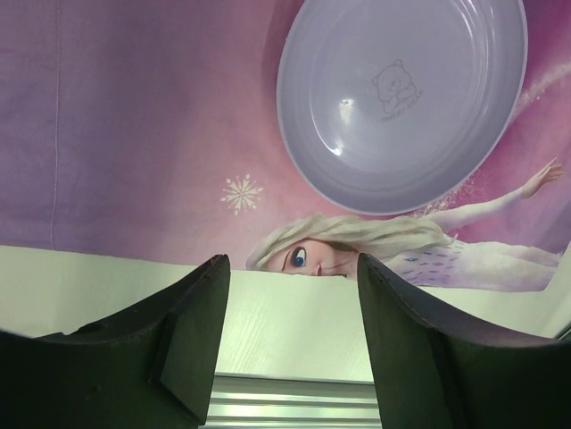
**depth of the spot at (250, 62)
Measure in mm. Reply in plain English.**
Along the camera's viewing axis, the spot at (250, 62) is 243 mm out.

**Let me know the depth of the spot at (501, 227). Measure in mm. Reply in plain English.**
The camera is separated from the spot at (501, 227) by 376 mm.

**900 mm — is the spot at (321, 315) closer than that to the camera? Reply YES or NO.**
YES

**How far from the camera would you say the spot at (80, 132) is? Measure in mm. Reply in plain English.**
Seen from the camera, the spot at (80, 132) lies at a depth of 236 mm.

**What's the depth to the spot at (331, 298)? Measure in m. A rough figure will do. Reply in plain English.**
The z-distance from the camera to the spot at (331, 298) is 0.37 m.

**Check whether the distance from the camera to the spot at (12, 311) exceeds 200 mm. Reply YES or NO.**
YES

